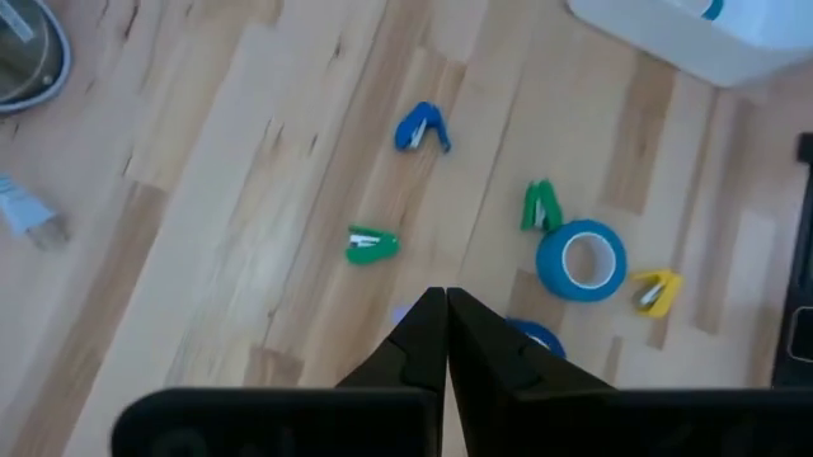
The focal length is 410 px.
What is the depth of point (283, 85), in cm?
31.8
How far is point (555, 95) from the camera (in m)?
0.34
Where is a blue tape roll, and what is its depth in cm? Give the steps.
Pixel: (588, 230)
Endpoints: (536, 260), (625, 260)
Size in the image = 625 - 536 = 89 px
Actual size ≈ 6.4 cm
Distance = focal length * actual size / size in the image = 410 * 6.4 / 89 = 29.5 cm
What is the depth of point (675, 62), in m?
0.35
